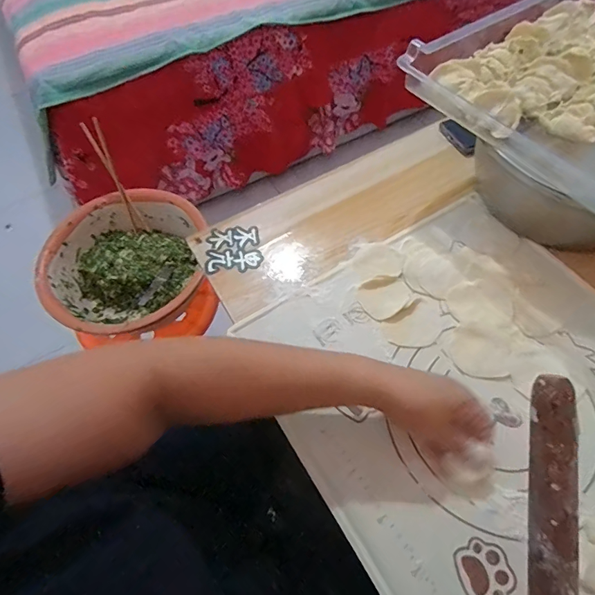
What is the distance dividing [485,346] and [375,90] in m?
1.04

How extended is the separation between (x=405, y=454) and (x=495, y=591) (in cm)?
12.7

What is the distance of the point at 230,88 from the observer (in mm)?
1002

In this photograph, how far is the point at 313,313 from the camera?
48.4 centimetres

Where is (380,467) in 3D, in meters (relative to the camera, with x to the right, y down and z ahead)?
(0.082, 0.168, 0.396)

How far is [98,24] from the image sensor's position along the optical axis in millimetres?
883

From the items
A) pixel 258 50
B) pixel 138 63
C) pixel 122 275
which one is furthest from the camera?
pixel 258 50

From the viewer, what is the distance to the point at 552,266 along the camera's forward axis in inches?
19.87

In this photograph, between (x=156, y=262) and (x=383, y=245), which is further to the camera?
(x=156, y=262)

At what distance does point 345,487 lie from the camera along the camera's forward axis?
0.39 m

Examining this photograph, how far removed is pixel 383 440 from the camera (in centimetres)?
40.7

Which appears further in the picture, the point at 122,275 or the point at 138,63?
the point at 138,63

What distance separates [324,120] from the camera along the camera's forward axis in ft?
4.01

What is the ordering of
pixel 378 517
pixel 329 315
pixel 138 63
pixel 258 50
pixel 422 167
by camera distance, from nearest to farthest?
pixel 378 517, pixel 329 315, pixel 422 167, pixel 138 63, pixel 258 50

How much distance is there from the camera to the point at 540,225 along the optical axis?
19.84 inches

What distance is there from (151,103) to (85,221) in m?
0.37

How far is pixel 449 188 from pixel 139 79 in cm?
71.9

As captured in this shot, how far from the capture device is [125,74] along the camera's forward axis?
86.2 cm

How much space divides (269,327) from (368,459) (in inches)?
7.10

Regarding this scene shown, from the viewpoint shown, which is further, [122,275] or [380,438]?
[122,275]

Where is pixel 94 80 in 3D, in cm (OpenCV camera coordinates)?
(-42.4, -45.3, 83.8)

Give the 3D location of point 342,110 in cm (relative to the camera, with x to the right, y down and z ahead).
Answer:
(13.7, -57.5, 123.3)

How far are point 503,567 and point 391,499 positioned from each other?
106mm
